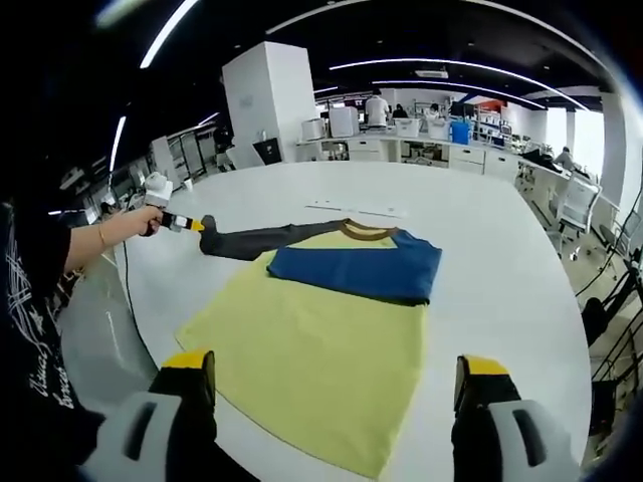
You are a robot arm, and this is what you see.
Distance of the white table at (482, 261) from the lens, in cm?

It's roughly 33.8 centimeters from the lens.

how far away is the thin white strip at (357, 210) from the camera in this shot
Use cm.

I'd say 56.6 centimeters.

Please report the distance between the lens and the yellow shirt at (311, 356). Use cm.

24.6 centimeters, roughly.

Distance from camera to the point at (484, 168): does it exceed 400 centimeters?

no

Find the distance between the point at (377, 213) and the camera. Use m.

Close to 0.538 meters.

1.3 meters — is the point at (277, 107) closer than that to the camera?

no

